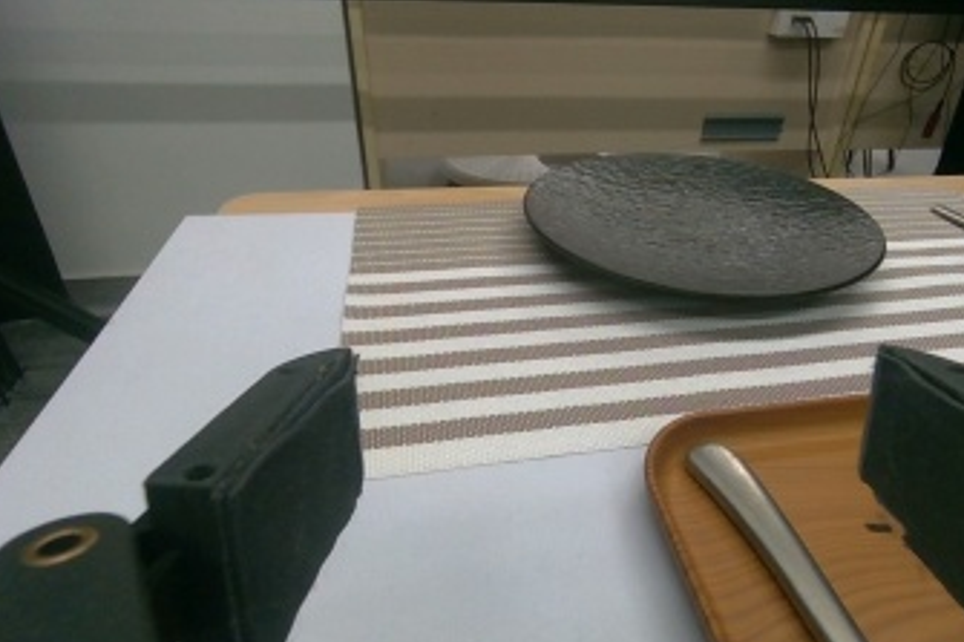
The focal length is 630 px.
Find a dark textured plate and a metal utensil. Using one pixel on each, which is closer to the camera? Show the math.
Dark textured plate: pixel (694, 223), depth ≈ 39.0 cm
Metal utensil: pixel (720, 470), depth ≈ 21.2 cm
Comparison: 21.2 < 39.0
Closer to the camera: metal utensil
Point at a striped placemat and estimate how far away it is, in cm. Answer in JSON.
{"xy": [533, 361], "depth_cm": 27.3}
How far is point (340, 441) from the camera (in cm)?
8.8
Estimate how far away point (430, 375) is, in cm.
26.2
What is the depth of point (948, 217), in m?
0.439
